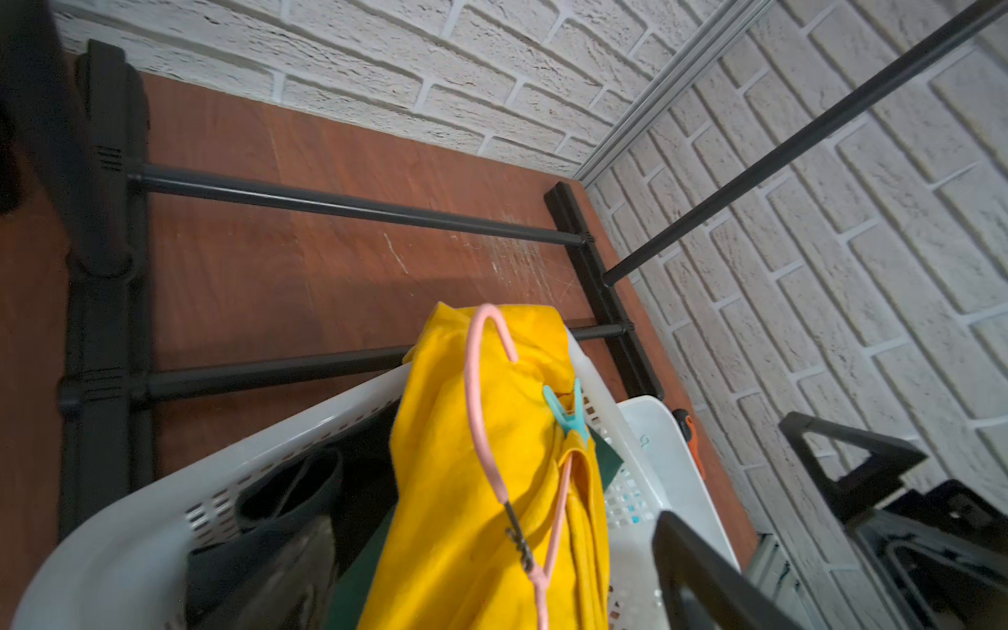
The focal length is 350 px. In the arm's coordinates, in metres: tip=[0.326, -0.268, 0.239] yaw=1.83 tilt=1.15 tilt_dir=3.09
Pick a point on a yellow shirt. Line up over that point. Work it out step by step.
Yellow shirt: at (449, 578)
Spot straight below the gripper: (389, 543)
Error right in the picture ≈ 0.023 m
Error up in the picture ≈ -0.012 m
Picture right, in the arm's axes = (cos(yaw), sin(yaw)) = (cos(1.83), sin(1.83)) = (-0.256, 0.967)
Picture up, in the arm's axes = (-sin(yaw), cos(yaw)) = (-0.967, -0.256)
Move = error right × picture right + error up × picture up = 0.023 × (-0.256, 0.967) + (-0.012) × (-0.967, -0.256) = (0.006, 0.025) m
New position = tip + move = (0.326, -0.268) + (0.006, 0.025) = (0.332, -0.243) m
Distance to move = √(0.006² + 0.025²) = 0.026 m
Lined up before the move (within 0.02 m)? 0.026 ≥ 0.02, so no
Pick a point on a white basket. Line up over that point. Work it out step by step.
White basket: at (110, 580)
Spot straight below the gripper: (389, 543)
Error right in the picture ≈ -0.093 m
Error up in the picture ≈ -0.012 m
Picture right, in the arm's axes = (cos(yaw), sin(yaw)) = (cos(1.83), sin(1.83)) = (-0.256, 0.967)
Picture up, in the arm's axes = (-sin(yaw), cos(yaw)) = (-0.967, -0.256)
Move = error right × picture right + error up × picture up = -0.093 × (-0.256, 0.967) + (-0.012) × (-0.967, -0.256) = (0.035, -0.087) m
New position = tip + move = (0.326, -0.268) + (0.035, -0.087) = (0.361, -0.355) m
Distance to move = √(0.035² + (-0.087)²) = 0.094 m
Lined up before the move (within 0.02 m)? 0.094 ≥ 0.02, so no
